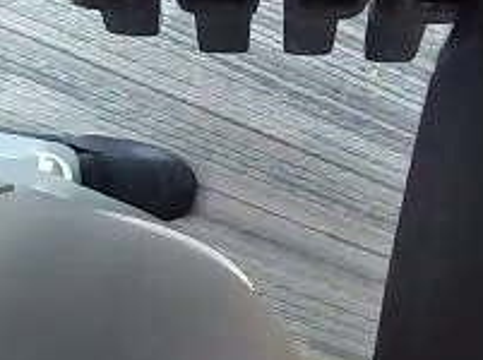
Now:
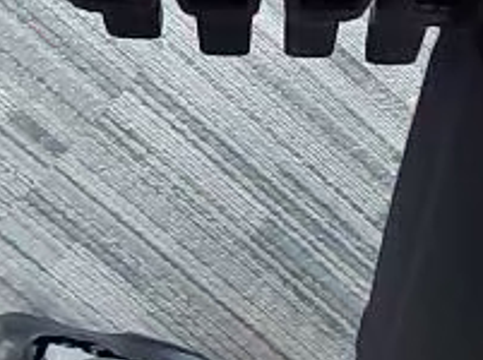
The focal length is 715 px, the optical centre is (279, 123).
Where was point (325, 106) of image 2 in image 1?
out of view
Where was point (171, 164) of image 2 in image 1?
out of view
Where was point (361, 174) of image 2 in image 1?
out of view
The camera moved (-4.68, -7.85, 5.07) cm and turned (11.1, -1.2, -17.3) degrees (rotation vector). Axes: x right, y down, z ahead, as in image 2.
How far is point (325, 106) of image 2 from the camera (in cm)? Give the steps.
Same point in image 1: out of view, so can't triangulate
Depth ≈ 60.9 cm
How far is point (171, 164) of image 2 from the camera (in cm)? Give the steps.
Same point in image 1: out of view, so can't triangulate
Depth ≈ 57.2 cm
